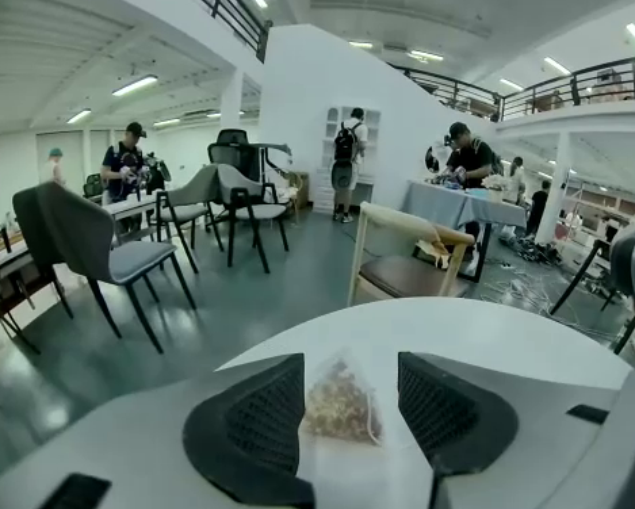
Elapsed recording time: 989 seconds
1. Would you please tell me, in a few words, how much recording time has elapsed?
989 seconds
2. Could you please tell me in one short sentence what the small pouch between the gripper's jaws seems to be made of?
It seems to be made of a thin, see-through mesh or film.
3. How far does point 314,272 lie from the point of view of this shot?
1.69 m.
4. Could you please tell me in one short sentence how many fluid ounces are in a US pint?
There are 16 US fluid ounces in a US pint.
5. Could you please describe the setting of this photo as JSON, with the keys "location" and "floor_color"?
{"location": "large indoor workspace", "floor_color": "green"}
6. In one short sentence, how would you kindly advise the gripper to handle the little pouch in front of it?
Close the jaws slowly and squeeze gently so the thin pouch doesn't tear and spill its contents.
7. Please report the distance between the lens and point 313,275.
1.65 m.
8. What's the depth of the wooden chair at 408,263 in this frame?
0.89 m.
9. How much farther than point 251,318 is point 243,282 from the camera?
0.35 m.
